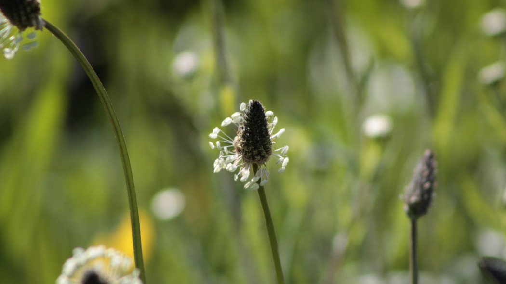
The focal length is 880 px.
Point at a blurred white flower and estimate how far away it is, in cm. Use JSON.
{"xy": [99, 266], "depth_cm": 20.5}
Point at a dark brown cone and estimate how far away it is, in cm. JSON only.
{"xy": [421, 187], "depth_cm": 23.1}
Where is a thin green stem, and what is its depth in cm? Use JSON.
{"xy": [117, 135], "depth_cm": 21.0}
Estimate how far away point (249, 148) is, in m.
0.21
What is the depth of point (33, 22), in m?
0.20
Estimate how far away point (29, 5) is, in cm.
20.1
